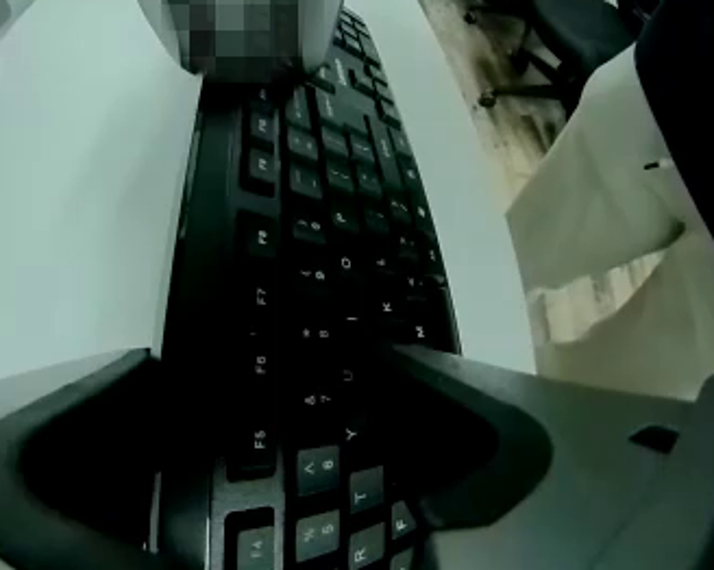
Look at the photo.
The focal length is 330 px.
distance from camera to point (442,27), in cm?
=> 136.0 centimeters, roughly.
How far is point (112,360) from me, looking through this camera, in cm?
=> 7.8 centimeters.
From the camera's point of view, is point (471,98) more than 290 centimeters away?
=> No.
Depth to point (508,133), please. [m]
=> It's about 1.222 meters away.
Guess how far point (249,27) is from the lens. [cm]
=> Its depth is about 11.2 centimeters.
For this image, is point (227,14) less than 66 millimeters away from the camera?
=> No.
